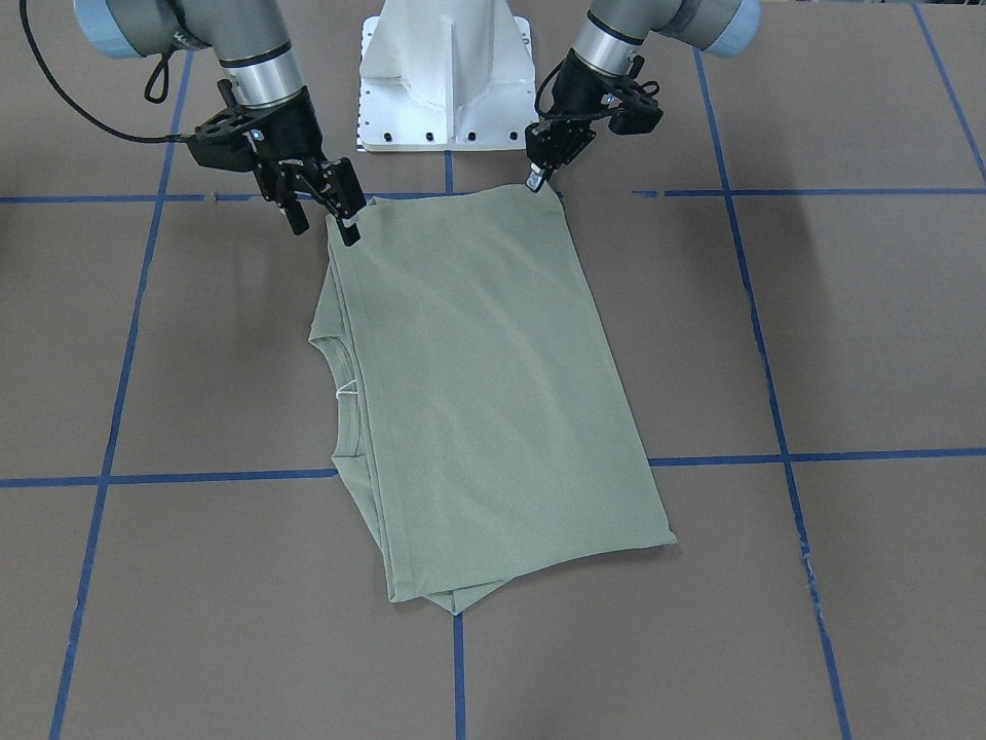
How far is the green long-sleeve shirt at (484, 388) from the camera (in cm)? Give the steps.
Actual size ≈ 33.1 cm
Endpoints: (357, 430), (611, 347)
Apparent size = √((611 − 357)² + (430 − 347)²) = 267 px
Focal length ≈ 710 px
Distance = focal length × actual size / apparent size = 710 × 33.1 / 267 = 88.0 cm
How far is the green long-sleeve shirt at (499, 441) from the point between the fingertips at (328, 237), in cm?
32.4
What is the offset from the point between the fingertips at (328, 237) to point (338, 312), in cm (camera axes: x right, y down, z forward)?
0.4, 8.8, 3.8
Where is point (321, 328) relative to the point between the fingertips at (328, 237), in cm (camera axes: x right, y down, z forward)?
-1.5, 10.8, 2.9
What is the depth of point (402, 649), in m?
0.751
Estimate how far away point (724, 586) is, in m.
0.789
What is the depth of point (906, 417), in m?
0.883
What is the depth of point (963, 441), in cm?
87.9
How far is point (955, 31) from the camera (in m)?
1.192
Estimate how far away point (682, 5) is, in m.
0.797
